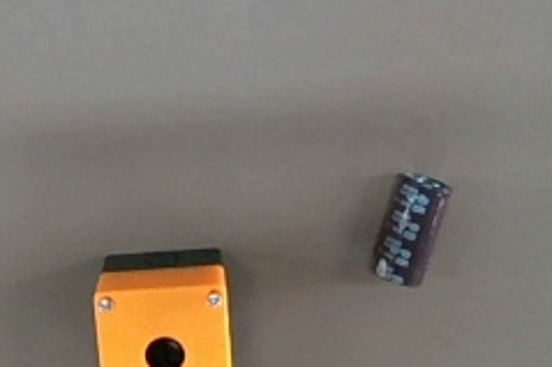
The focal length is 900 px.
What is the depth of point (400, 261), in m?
0.517
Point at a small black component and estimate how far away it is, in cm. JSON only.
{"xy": [412, 229], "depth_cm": 51.4}
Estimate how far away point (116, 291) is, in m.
0.481
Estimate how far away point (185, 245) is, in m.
0.540
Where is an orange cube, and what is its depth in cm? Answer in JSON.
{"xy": [165, 351], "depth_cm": 50.5}
